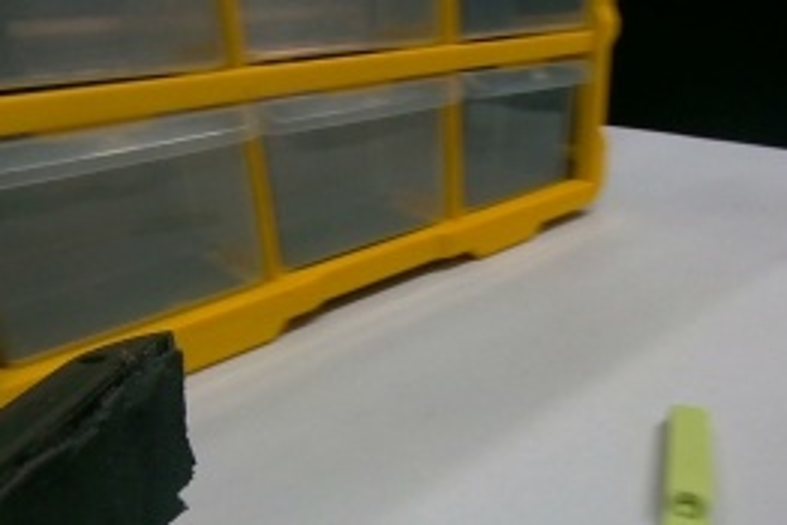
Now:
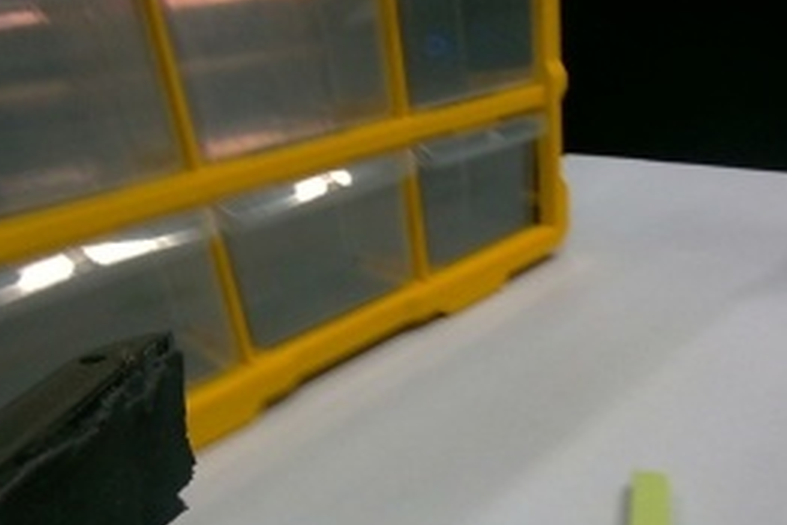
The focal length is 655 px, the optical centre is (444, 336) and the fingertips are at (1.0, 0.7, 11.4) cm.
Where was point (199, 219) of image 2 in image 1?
[239, 121]
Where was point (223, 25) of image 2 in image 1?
out of view
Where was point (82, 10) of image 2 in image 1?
out of view
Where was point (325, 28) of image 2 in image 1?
out of view
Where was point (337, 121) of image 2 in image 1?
[384, 37]
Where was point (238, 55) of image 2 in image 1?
out of view
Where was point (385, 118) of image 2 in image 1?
[433, 42]
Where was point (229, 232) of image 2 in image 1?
[268, 139]
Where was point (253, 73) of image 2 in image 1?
out of view
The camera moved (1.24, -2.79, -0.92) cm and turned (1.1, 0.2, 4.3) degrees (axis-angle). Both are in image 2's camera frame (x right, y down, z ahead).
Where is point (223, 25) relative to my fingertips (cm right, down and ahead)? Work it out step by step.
Same point in image 1: out of view, so can't triangulate
Depth ≈ 27.4 cm
Right of the camera ≈ -9.3 cm
Down from the camera ≈ -13.2 cm
Offset = (right, down, depth) - fingertips = (-9.3, -13.2, 27.4) - (1.0, 0.7, 11.4) = (-10.3, -13.9, 16.0) cm
Between the fingers? no
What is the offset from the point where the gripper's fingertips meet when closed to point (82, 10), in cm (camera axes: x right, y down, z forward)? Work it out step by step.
Same point in image 1: out of view, so can't triangulate
Depth ≈ 23.5 cm
Right of the camera ≈ -13.2 cm
Down from the camera ≈ -11.9 cm
Offset = (right, down, depth) - fingertips = (-13.2, -11.9, 23.5) - (1.0, 0.7, 11.4) = (-14.2, -12.6, 12.1) cm
Between the fingers? no
